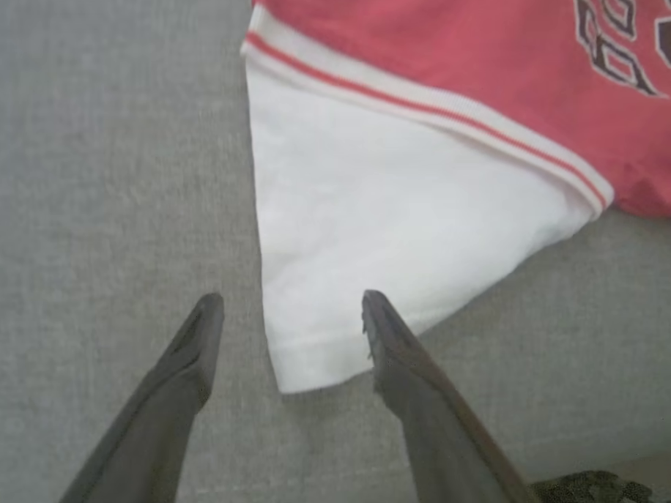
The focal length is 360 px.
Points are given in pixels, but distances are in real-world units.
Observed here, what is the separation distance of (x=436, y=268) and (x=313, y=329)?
47mm

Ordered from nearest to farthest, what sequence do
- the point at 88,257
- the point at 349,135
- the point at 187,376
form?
the point at 187,376, the point at 88,257, the point at 349,135

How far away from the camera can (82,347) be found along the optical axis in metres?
0.105

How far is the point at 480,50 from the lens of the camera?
0.157m

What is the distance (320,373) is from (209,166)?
0.272ft

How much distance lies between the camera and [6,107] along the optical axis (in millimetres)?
111

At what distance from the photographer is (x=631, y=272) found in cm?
17.3

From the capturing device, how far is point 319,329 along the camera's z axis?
0.120m

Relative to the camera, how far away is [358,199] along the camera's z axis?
134 mm

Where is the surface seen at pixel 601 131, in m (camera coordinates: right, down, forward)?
(0.117, -0.053, 0.173)

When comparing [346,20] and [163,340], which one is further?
[346,20]

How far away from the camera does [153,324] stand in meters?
0.112

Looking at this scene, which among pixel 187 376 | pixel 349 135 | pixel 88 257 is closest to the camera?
pixel 187 376

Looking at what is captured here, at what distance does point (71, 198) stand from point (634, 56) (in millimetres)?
275

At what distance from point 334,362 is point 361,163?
0.240 feet

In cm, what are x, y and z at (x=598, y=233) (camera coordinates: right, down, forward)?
(11.5, -0.7, 17.0)

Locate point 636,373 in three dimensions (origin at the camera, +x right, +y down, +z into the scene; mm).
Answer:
(135, 55, 170)

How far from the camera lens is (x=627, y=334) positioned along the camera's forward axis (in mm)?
169

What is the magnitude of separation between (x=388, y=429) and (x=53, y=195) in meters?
0.145

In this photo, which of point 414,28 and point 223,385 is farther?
point 414,28

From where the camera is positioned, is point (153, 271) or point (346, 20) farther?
point (346, 20)

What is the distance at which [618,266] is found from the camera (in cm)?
17.1

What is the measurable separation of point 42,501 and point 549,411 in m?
0.194
